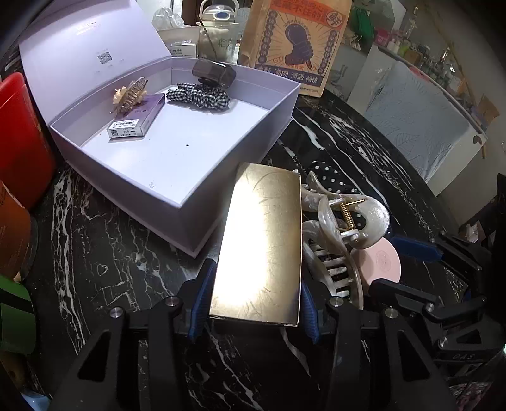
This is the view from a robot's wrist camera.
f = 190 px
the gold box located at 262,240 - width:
43 mm
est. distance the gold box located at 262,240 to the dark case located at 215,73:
214 mm
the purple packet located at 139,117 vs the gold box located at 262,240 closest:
The gold box
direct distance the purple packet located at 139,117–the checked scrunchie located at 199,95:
79 mm
